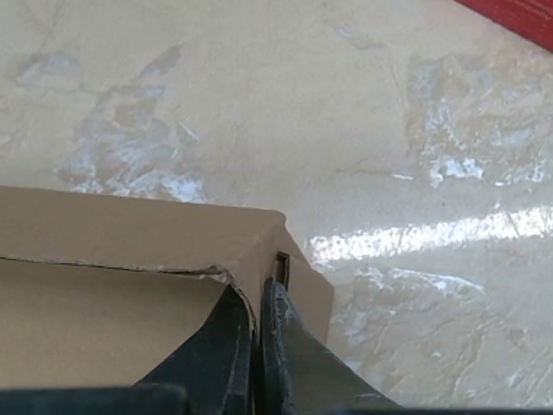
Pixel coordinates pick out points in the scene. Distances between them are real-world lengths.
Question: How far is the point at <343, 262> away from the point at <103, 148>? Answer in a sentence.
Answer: From the point at <343, 262> to the point at <103, 148> it is 17.2 centimeters.

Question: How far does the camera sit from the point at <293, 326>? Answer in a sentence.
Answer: Seen from the camera, the point at <293, 326> lies at a depth of 11.0 centimeters.

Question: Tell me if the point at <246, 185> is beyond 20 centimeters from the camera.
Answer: yes

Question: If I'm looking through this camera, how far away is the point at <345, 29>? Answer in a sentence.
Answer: The distance from the camera to the point at <345, 29> is 35.9 centimeters.

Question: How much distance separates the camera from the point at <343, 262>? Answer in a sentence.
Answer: The estimated depth of the point at <343, 262> from the camera is 32.9 centimeters.

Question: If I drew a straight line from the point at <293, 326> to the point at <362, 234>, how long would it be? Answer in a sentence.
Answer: The 3D distance between the point at <293, 326> and the point at <362, 234> comes to 22.5 centimeters.

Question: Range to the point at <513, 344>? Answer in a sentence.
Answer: The camera is separated from the point at <513, 344> by 30.4 centimeters.

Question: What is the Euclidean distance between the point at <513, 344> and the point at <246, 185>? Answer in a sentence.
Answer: From the point at <513, 344> to the point at <246, 185> it is 17.5 centimeters.

